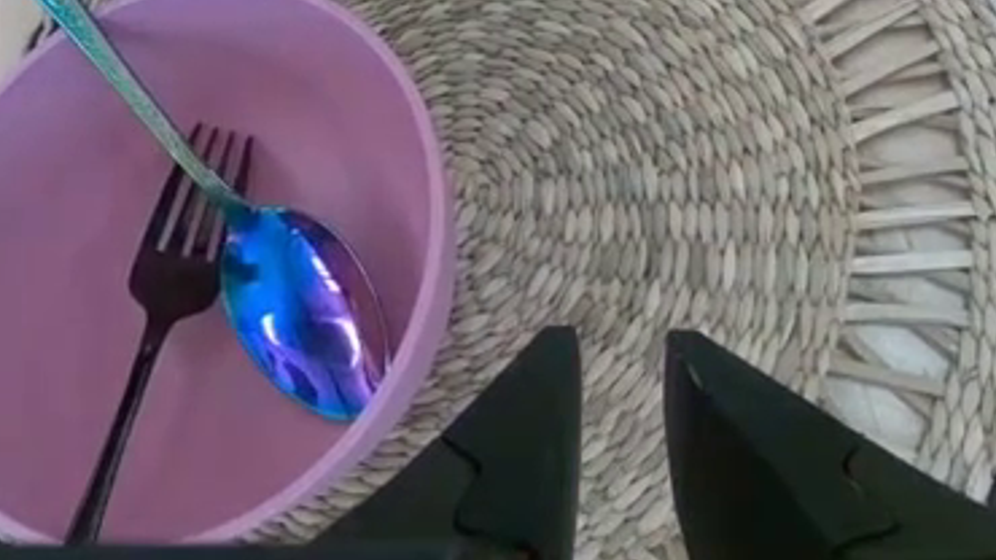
distance left right from fingers to the iridescent spoon seen at x=283, y=308? Reply in plain English.

8.5 centimeters to the left, approximately.

How much more forward travel do the fingers need to be level with the dark fork seen at x=173, y=284? Reply in plain English.

Approx. 13.3 centimeters.

Tell me the sideways distance I'd have to cover to line up with the dark fork seen at x=173, y=284. Reply in plain English.

11.8 centimeters to the left, more or less.

Would moving the gripper 6 centimeters in its pointing direction leave it still before the iridescent spoon seen at x=283, y=308?

yes

